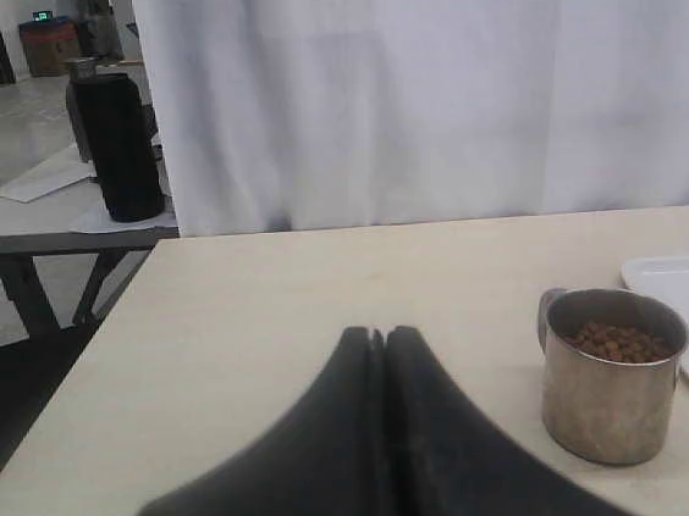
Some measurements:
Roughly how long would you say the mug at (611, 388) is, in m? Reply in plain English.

About 0.108 meters, I think.

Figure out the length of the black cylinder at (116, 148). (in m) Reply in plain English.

Best guess, 0.185 meters.

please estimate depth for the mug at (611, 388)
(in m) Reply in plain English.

Around 0.338 meters.

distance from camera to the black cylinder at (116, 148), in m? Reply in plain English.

About 0.744 meters.

